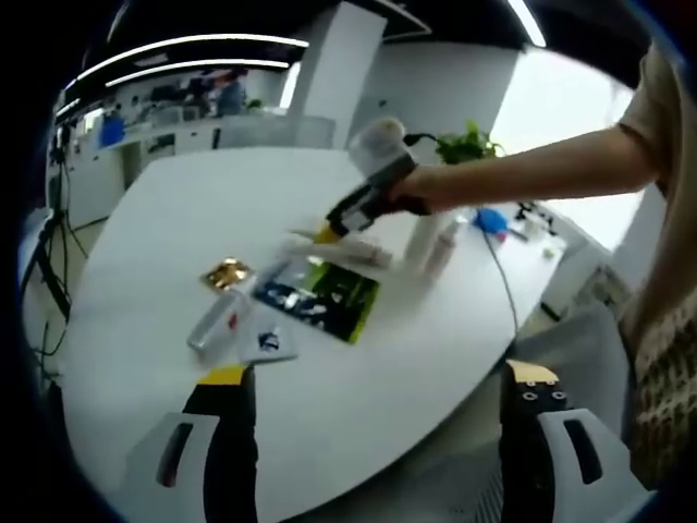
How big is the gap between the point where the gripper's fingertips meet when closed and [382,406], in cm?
11.6

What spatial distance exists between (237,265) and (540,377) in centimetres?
35.2

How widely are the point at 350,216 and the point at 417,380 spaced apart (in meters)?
0.218

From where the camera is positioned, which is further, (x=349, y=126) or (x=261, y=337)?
(x=349, y=126)

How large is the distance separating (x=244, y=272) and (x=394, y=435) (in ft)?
0.897

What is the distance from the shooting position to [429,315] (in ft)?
1.062

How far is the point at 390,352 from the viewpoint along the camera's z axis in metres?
0.257

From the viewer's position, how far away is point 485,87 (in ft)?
5.677

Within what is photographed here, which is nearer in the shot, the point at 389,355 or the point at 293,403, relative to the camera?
the point at 293,403

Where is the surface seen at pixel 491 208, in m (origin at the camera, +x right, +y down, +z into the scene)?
(0.407, -0.200, 0.686)

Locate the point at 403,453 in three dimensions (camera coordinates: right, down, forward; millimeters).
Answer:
(30, 172, 162)

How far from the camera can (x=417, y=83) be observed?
222.4 cm

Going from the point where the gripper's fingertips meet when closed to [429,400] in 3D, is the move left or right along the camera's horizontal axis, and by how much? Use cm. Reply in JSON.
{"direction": "right", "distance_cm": 6.6}

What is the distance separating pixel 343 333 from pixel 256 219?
29.1cm

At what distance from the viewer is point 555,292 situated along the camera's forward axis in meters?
1.651

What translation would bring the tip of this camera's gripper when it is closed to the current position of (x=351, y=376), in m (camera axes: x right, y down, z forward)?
(-0.018, 0.061, 0.096)

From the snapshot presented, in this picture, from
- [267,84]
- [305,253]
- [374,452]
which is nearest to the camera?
[374,452]

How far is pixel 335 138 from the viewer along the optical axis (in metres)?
2.595

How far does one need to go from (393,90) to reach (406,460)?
3487 millimetres

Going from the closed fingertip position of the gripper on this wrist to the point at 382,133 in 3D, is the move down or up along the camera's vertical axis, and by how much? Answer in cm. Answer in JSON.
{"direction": "up", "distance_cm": 20.0}

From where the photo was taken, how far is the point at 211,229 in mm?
342

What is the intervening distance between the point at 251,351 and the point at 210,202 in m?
0.391

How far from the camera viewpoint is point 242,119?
0.923 metres

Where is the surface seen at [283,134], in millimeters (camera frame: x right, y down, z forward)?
(-502, -769, 1104)

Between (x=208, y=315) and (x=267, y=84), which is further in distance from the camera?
(x=267, y=84)

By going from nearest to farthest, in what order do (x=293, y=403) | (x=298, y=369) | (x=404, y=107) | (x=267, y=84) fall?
(x=293, y=403) < (x=298, y=369) < (x=404, y=107) < (x=267, y=84)

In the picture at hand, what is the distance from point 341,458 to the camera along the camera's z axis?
0.149 m
